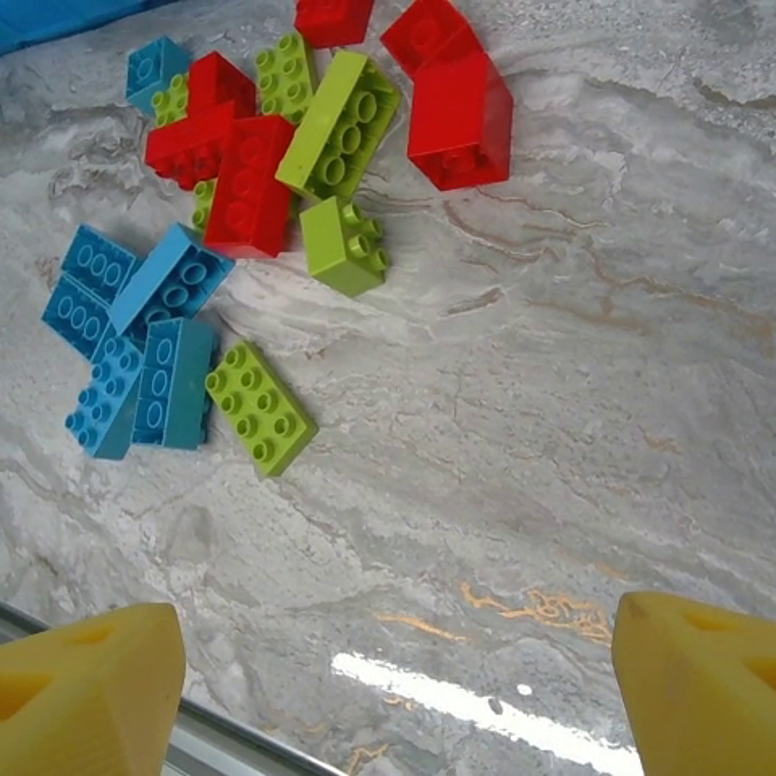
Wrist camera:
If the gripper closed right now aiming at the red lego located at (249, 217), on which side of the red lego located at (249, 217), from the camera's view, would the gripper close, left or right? right
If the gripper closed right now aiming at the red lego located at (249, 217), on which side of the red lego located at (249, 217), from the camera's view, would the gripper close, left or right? right
